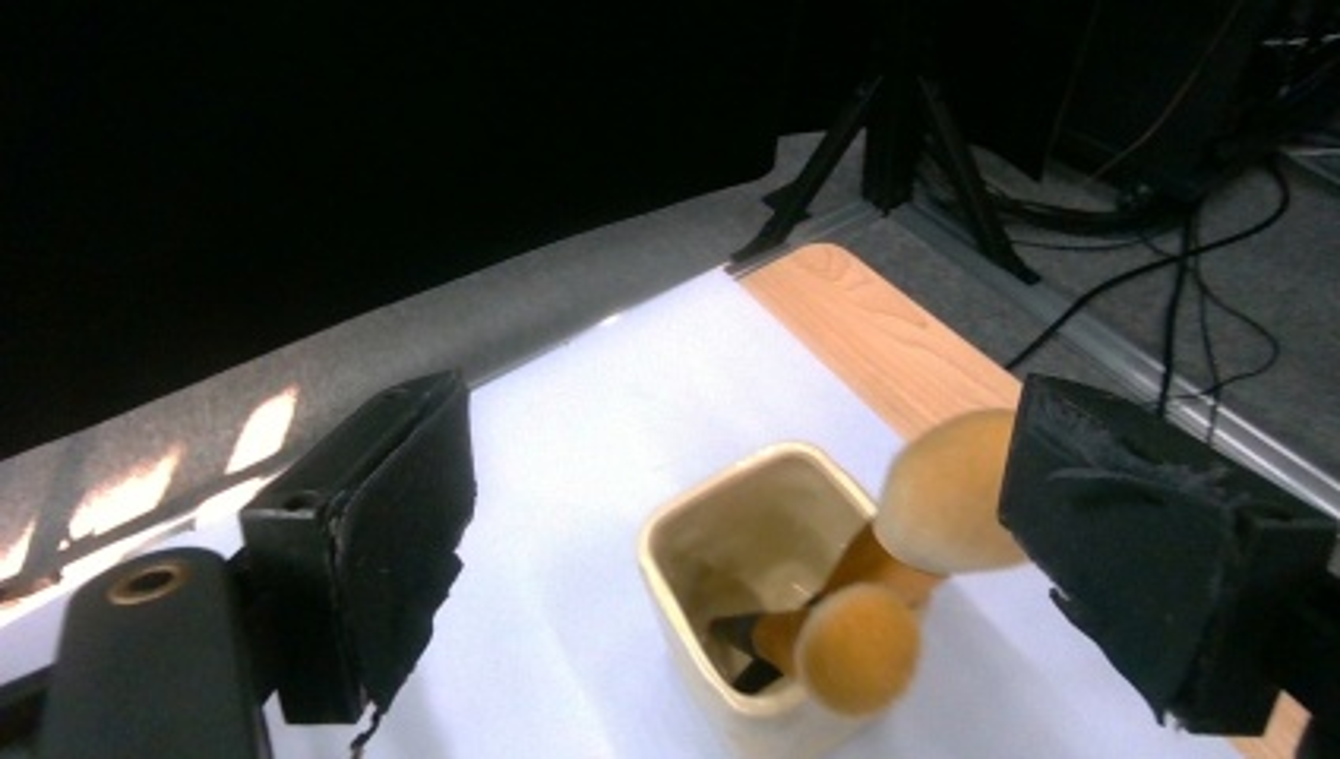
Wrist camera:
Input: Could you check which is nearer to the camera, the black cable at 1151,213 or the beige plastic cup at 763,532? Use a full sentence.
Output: Weighing the black cable at 1151,213 against the beige plastic cup at 763,532 for camera distance, the nearer is the beige plastic cup.
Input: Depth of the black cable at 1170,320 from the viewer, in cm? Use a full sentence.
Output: From the lens, the black cable at 1170,320 is about 120.2 cm away.
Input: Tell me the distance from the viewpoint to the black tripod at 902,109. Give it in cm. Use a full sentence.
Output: Measured from the camera, the black tripod at 902,109 is 131.5 cm away.
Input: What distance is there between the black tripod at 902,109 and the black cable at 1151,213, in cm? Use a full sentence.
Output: Between the black tripod at 902,109 and the black cable at 1151,213, the distance is 54.2 cm.
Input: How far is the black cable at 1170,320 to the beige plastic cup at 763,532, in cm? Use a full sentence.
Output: The 3D distance between the black cable at 1170,320 and the beige plastic cup at 763,532 comes to 124.8 cm.
